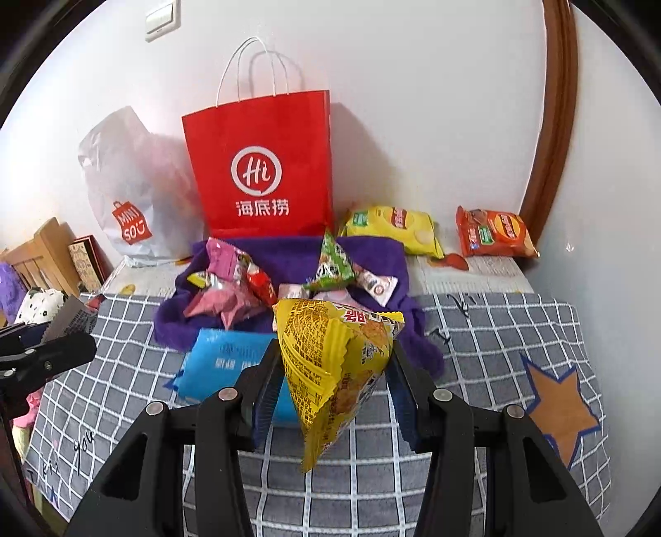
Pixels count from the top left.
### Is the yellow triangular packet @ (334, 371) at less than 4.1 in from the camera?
Yes.

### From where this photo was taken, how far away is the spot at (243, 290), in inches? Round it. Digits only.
12

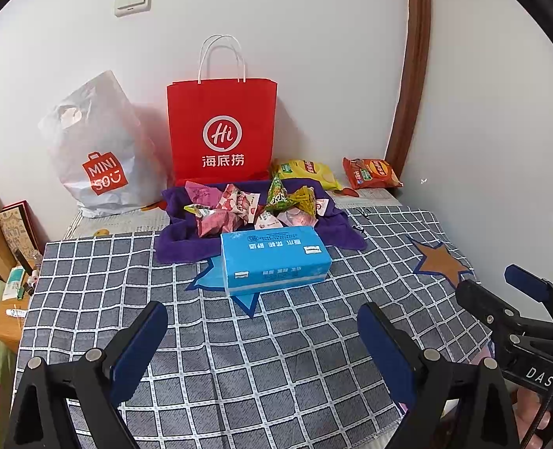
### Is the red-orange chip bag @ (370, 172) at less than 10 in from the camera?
No.

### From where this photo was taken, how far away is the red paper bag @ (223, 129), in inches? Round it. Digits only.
19

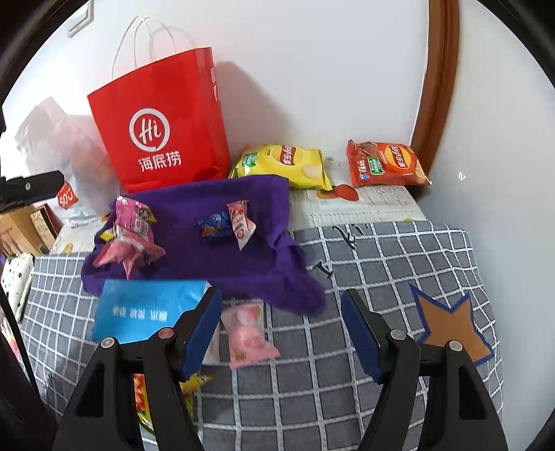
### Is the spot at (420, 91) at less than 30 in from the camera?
Yes.

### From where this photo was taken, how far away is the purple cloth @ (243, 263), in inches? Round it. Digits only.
11

